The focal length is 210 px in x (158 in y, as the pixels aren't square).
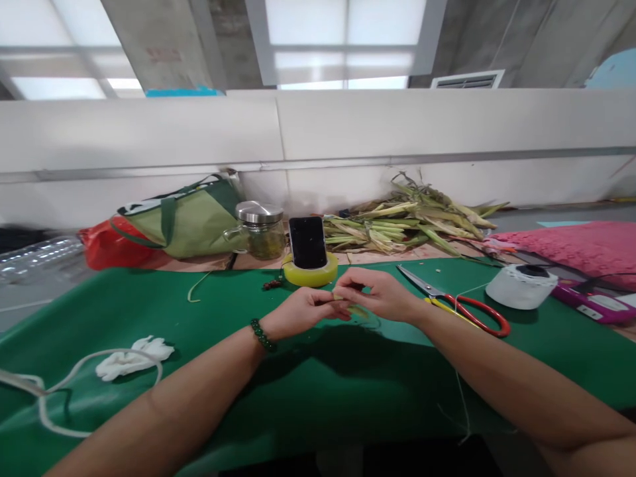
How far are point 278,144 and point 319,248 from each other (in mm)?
450

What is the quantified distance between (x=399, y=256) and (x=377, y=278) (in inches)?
12.15

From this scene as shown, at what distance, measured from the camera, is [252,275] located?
1.572ft

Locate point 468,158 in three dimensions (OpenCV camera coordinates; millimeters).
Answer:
(499, -352, 704)

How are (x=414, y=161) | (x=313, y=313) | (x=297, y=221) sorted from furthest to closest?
(x=414, y=161) → (x=297, y=221) → (x=313, y=313)

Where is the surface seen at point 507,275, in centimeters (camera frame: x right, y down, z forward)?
(32.9, 8.5, 36.5)

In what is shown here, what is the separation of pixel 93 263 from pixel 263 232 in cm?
42.0

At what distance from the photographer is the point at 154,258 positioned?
572 millimetres

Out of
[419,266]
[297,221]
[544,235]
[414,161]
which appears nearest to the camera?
[297,221]

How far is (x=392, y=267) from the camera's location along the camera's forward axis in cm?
49.2

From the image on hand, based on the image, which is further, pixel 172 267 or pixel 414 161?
pixel 414 161

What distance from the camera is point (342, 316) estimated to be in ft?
1.01

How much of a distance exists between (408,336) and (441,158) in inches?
28.05

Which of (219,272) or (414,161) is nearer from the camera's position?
(219,272)

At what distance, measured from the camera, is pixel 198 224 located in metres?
0.48

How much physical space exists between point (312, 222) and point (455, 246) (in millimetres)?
445

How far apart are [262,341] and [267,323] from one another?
0.079ft

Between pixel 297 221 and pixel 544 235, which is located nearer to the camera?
pixel 297 221

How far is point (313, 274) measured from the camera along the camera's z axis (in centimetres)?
44.5

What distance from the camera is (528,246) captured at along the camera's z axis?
21.87 inches

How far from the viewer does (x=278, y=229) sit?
0.51 m

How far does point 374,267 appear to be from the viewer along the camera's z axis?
1.630ft

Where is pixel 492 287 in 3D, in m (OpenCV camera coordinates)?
(0.328, 0.123, 0.394)
